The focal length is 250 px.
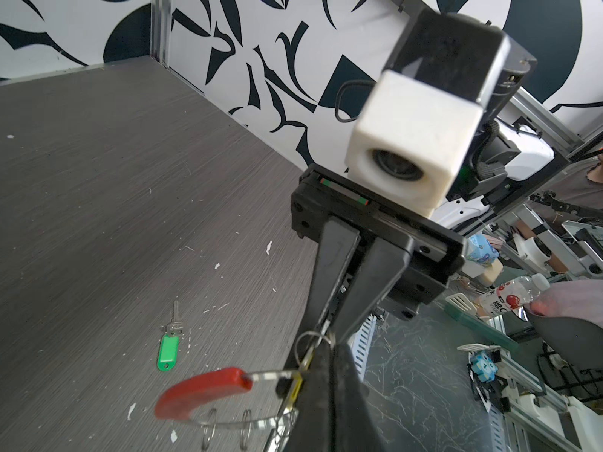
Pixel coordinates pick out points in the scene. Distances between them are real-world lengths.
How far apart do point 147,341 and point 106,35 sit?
680 mm

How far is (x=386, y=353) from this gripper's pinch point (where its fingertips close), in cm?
51.1

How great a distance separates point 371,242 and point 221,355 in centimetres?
37.9

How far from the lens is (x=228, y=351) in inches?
16.78

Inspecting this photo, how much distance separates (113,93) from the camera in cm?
61.9

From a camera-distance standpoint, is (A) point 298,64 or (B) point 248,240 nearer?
(B) point 248,240

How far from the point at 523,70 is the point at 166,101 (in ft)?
2.46

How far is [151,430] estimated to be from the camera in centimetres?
34.8

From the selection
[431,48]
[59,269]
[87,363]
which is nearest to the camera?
[431,48]

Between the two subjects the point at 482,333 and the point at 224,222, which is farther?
the point at 482,333

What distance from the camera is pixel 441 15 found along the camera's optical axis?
66 millimetres

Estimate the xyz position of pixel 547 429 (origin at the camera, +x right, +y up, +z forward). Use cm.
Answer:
(60.1, -46.7, 56.7)

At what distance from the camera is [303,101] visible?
2.305 feet

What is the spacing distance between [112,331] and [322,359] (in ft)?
1.35

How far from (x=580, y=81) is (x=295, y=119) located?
0.65m

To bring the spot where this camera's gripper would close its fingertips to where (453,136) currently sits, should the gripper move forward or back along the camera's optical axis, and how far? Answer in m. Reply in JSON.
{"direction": "back", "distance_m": 0.035}

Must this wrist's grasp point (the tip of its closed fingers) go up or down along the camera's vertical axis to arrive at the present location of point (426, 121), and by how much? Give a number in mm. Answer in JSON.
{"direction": "up", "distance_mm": 73}

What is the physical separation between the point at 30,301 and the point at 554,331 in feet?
5.39

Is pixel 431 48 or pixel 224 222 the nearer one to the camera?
pixel 431 48

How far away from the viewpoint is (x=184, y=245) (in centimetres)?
49.1

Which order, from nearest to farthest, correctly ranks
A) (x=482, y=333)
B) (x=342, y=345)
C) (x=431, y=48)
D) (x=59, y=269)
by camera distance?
1. (x=431, y=48)
2. (x=342, y=345)
3. (x=59, y=269)
4. (x=482, y=333)

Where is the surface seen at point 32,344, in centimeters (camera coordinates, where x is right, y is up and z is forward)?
(-32.1, -13.2, 35.3)

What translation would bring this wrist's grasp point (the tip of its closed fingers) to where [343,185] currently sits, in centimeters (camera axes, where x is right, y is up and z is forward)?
(1.5, 6.9, 4.7)

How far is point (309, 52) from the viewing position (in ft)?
2.04

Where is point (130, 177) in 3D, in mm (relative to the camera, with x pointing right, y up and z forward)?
(-323, 88, 523)

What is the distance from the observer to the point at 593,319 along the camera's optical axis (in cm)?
89.2

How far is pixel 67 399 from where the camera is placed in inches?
13.30
